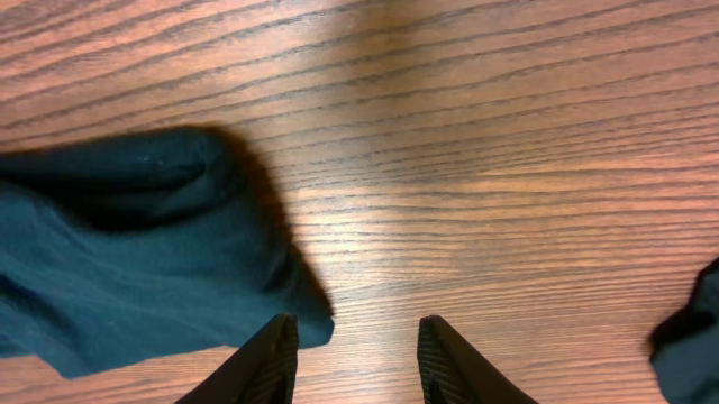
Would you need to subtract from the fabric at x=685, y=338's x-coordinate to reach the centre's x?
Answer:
yes
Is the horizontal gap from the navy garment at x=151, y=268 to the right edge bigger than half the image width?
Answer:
yes
